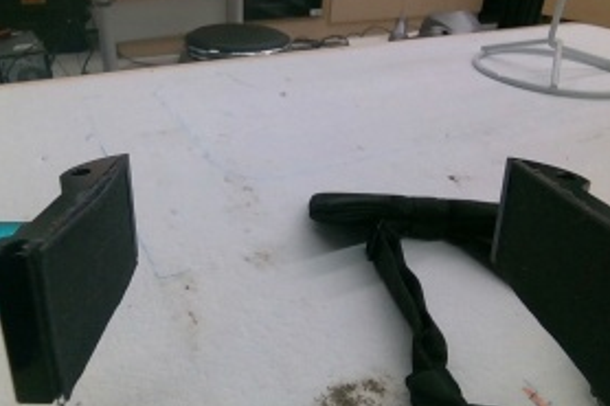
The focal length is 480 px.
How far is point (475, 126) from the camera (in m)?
0.33
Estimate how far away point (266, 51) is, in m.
1.30
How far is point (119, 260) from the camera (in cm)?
9.2
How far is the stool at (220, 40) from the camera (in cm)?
142.6
